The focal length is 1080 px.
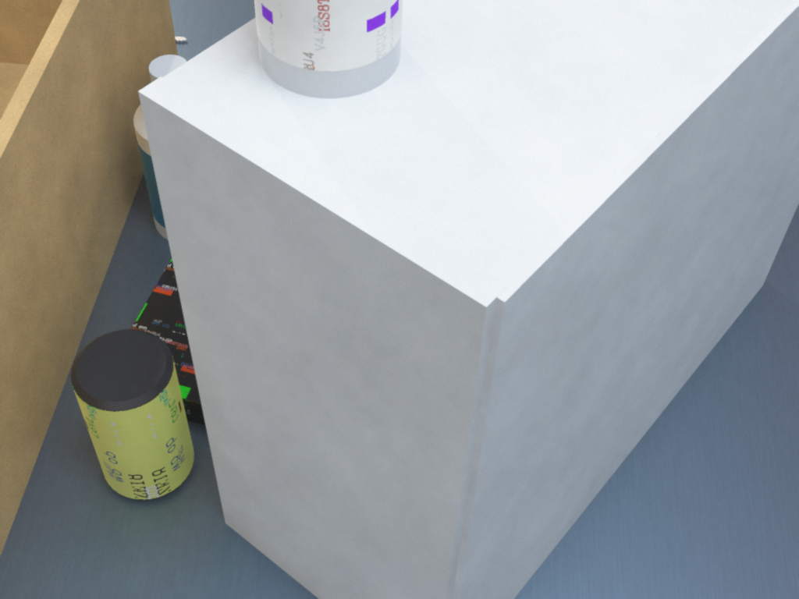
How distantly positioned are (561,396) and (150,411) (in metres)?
0.288

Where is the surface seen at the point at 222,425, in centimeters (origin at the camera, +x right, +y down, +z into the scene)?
(-10.6, 7.6, 65.2)

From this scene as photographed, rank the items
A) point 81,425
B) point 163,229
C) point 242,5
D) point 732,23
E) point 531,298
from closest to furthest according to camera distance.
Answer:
1. point 531,298
2. point 732,23
3. point 81,425
4. point 163,229
5. point 242,5

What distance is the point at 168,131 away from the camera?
1.556 feet

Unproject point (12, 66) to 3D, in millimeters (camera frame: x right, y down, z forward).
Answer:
(-387, -233, 1083)

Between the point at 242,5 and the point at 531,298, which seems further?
the point at 242,5

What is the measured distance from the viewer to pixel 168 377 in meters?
0.703

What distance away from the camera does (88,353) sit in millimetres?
710

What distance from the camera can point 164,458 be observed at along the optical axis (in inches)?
29.32

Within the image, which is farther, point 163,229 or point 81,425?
point 163,229

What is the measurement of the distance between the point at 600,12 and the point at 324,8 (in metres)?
0.151

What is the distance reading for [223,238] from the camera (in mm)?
502

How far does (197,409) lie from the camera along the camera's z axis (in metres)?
0.806

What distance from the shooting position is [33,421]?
78.4 cm

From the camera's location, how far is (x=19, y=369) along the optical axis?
2.456 ft

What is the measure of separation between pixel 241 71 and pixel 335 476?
226 mm

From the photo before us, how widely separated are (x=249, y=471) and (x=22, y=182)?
249mm
